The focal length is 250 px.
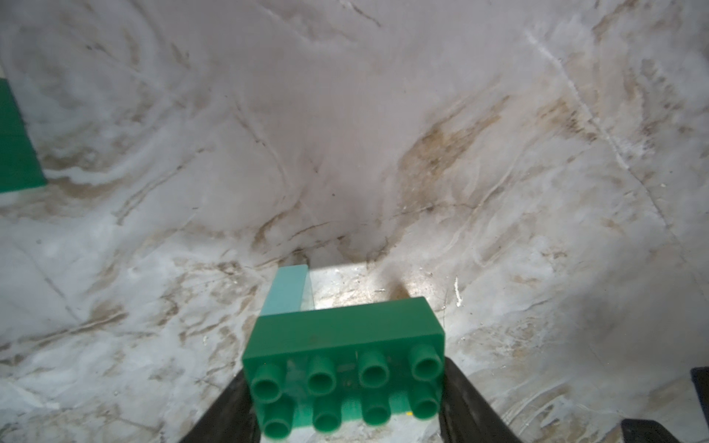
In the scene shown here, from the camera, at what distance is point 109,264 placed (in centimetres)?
12.1

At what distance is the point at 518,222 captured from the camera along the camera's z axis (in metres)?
0.131

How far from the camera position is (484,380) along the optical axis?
6.49 inches

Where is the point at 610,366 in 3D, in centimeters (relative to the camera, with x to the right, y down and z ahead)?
(17.9, 8.7, 17.1)

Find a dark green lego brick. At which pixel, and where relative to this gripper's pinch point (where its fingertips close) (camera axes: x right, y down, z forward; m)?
(345, 337), offset (-0.002, -0.015, -0.007)

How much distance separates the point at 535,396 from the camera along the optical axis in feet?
0.569

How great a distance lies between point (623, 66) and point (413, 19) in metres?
0.098

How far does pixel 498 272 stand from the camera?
0.460 ft

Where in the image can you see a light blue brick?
(285, 291)

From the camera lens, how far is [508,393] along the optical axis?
17.1cm

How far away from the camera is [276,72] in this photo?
102mm

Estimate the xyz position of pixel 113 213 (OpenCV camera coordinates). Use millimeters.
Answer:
(-108, -8, 114)

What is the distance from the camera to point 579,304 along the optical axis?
0.151m

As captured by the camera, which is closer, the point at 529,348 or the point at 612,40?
the point at 612,40

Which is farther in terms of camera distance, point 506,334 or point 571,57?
point 506,334

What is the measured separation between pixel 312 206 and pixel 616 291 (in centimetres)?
18.8

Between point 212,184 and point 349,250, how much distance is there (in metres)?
0.070

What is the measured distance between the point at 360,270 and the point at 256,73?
96 mm

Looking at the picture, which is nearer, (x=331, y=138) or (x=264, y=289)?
(x=331, y=138)
